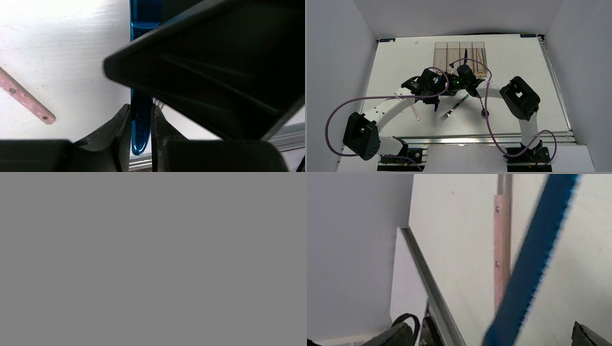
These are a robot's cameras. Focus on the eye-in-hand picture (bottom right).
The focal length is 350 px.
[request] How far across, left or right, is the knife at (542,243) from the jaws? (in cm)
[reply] 1.8 cm to the right
